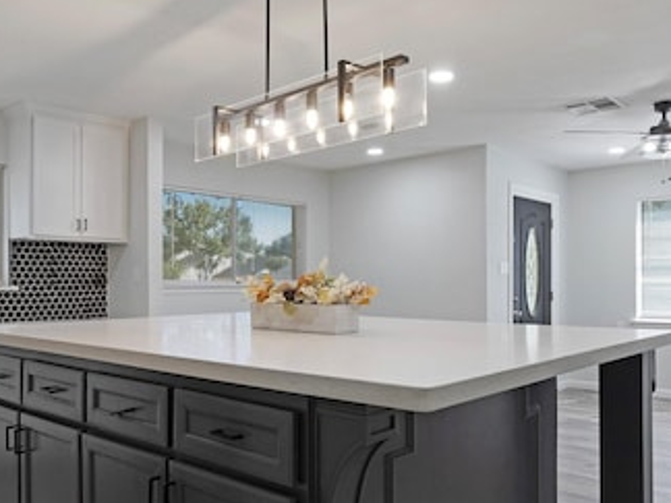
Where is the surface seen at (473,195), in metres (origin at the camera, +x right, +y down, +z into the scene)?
(1.18, -0.47, 5.80)

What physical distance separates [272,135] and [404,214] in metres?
3.83

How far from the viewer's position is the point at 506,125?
507 centimetres

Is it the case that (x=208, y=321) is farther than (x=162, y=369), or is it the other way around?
(x=208, y=321)

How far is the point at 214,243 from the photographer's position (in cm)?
588

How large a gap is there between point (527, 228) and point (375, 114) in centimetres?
454

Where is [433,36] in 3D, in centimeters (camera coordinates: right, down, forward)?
(46, -101, 325)

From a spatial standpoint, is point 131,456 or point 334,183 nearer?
point 131,456

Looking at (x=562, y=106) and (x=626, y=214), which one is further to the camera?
(x=626, y=214)

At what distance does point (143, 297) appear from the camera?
4.74 m

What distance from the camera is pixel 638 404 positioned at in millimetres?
2138

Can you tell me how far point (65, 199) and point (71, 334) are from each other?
98.4 inches

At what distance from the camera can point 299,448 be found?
4.49 ft

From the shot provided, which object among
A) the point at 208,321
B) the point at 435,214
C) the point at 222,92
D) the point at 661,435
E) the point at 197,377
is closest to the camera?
the point at 197,377

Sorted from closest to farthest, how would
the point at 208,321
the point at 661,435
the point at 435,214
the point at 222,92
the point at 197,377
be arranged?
the point at 197,377, the point at 208,321, the point at 222,92, the point at 661,435, the point at 435,214

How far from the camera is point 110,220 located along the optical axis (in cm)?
475

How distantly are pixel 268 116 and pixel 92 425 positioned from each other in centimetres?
127

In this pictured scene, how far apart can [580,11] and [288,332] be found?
6.26 ft

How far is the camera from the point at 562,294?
7036mm

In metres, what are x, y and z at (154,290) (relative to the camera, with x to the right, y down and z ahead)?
(-1.27, 0.28, 4.73)

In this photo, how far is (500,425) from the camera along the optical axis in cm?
199

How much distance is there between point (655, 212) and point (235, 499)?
20.6ft

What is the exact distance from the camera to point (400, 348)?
1.77 metres
